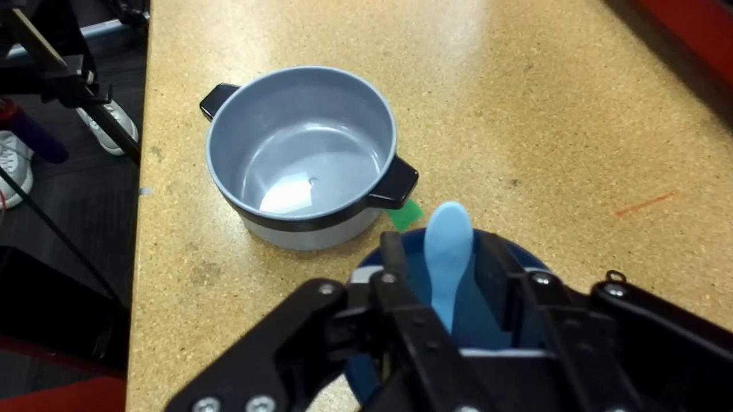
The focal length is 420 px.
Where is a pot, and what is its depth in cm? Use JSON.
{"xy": [309, 172], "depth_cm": 32.4}
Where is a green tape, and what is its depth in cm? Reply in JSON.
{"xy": [405, 221], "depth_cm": 30.4}
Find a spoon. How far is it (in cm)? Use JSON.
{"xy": [449, 232], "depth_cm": 18.6}
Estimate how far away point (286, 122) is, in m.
0.334
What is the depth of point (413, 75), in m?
0.377
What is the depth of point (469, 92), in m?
0.365
